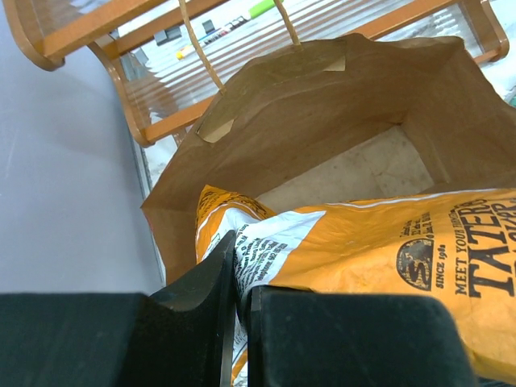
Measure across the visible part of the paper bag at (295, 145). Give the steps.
Real span ≈ 26.7 cm
Endpoints: (157, 184), (494, 90)
Span in the image = √((494 - 157)² + (184 - 90)²) = 350 px
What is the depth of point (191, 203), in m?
0.363
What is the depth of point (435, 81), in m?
0.294
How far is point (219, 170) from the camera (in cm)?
37.6
